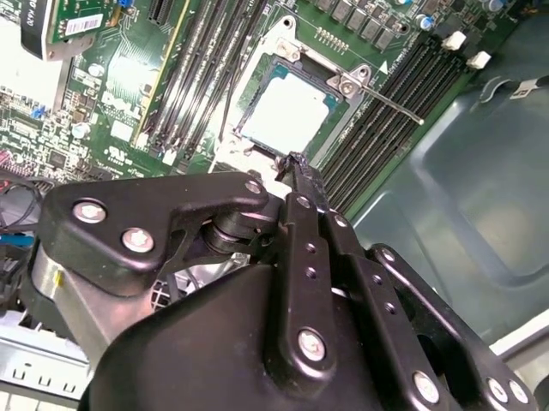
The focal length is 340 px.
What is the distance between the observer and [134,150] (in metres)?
0.247

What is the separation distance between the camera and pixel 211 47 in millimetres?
205

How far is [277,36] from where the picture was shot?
0.667 ft

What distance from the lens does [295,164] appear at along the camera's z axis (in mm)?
160

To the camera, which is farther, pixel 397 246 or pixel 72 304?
pixel 397 246

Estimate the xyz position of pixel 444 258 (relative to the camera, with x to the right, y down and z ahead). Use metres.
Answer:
(0.090, 0.029, 0.178)

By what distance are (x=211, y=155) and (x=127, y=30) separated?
0.307 ft

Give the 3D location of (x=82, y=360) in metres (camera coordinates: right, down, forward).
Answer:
(-0.144, 0.119, 0.253)

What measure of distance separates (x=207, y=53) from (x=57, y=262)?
172mm

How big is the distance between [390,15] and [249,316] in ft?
0.650

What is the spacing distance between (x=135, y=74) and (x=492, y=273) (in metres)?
0.229

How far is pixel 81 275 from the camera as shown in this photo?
6.9 centimetres

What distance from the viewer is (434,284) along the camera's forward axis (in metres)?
0.176

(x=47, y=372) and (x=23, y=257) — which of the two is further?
(x=47, y=372)

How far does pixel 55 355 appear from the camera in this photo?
0.815ft

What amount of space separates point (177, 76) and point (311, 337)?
194mm

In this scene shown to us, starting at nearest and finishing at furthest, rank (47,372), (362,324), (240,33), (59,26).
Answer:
1. (362,324)
2. (59,26)
3. (240,33)
4. (47,372)

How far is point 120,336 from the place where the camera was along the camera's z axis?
0.194 feet

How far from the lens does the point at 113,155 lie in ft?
0.815

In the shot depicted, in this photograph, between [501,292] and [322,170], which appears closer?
[501,292]

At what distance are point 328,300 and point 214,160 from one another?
0.602ft

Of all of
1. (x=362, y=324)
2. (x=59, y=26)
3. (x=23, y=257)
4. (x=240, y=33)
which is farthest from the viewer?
(x=23, y=257)

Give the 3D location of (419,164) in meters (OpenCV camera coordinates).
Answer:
(0.101, -0.026, 0.235)
